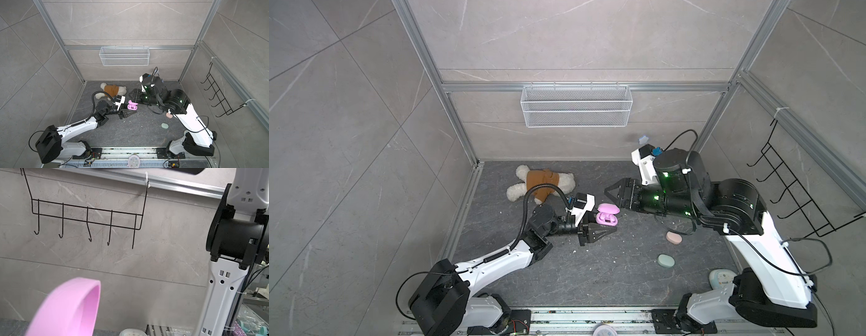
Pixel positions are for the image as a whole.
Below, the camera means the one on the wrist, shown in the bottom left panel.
[request] Find the distance between point (246, 246) and the camera. Roughly is fine.
[reply] I'd say 319 millimeters.
[request] Give me the depth of point (23, 181). Roughly is fine.
[reply] It's about 594 millimeters away.
[request] Depth to point (124, 327), please. Roughly is fine.
[reply] Depth: 721 millimeters.
